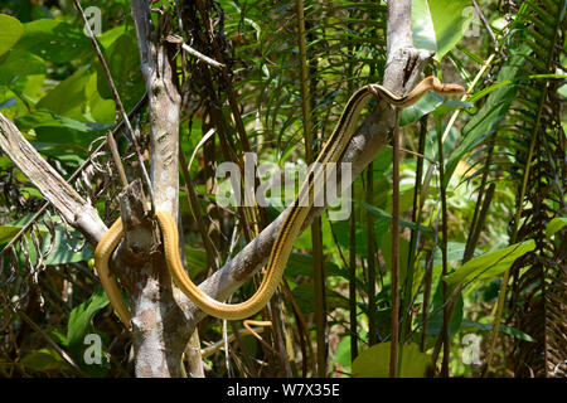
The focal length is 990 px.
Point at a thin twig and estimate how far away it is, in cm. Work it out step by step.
Pixel: (395, 261)
Edges: (395, 377), (397, 127)
Span in the image = √((397 - 395)² + (377 - 127)²) = 250 px
Real span ≈ 34.4 cm
Depth = focal length × real span / span in the image = 990 × 34.4 / 250 = 136.2 cm
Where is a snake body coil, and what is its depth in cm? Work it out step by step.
Pixel: (286, 224)
Edges: (120, 317), (460, 86)
Span in the image = √((460 - 120)² + (317 - 86)²) = 411 px
Real span ≈ 52.5 cm
Depth = focal length × real span / span in the image = 990 × 52.5 / 411 = 126.5 cm
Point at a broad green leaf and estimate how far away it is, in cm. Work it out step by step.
Pixel: (488, 113)
Edges: (444, 185), (527, 45)
Span in the image = √((527 - 444)² + (185 - 45)²) = 163 px
Real span ≈ 25.4 cm
Depth = focal length × real span / span in the image = 990 × 25.4 / 163 = 154.3 cm
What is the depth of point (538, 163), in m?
1.665
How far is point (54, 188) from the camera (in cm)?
135.5
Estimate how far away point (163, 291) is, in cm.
131.2
